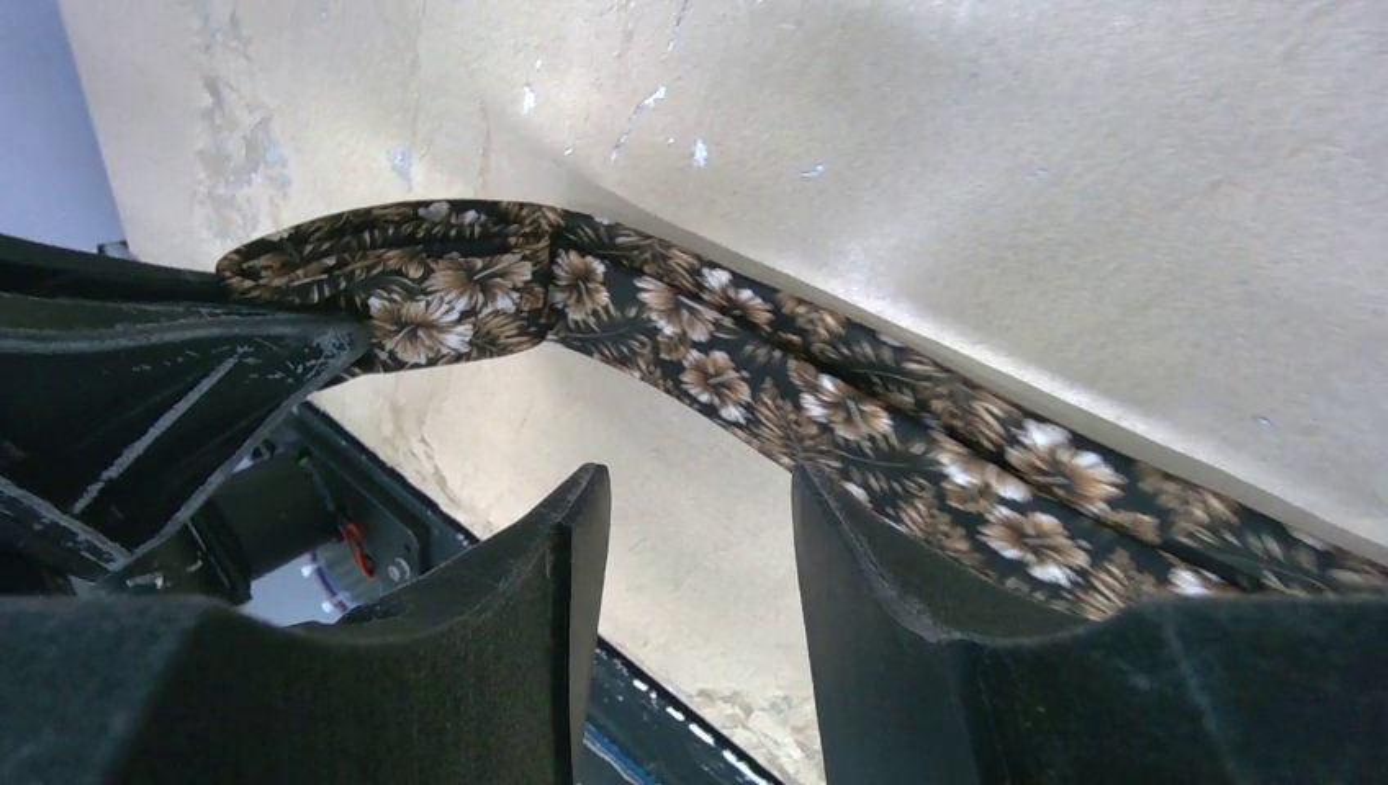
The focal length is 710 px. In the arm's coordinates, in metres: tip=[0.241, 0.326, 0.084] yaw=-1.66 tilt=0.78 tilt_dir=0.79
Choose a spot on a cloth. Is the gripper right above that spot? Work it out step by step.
Cloth: at (475, 278)
Going straight down, the gripper lands at: (840, 383)
Error right in the image ≈ -0.102 m
Error up in the image ≈ 0.021 m
Image right, in the arm's axes = (cos(yaw), sin(yaw)) = (cos(-1.66), sin(-1.66)) = (-0.089, -0.996)
Image up, in the arm's axes = (-sin(yaw), cos(yaw)) = (0.996, -0.089)
Move = error right × image right + error up × image up = -0.102 × (-0.089, -0.996) + 0.021 × (0.996, -0.089) = (0.030, 0.100) m
Goal = tip + move = (0.241, 0.326) + (0.030, 0.100) = (0.271, 0.426) m
Distance to move = √(0.030² + 0.100²) = 0.104 m
Lined up (within 0.02 m)? 0.104 ≥ 0.02, so no
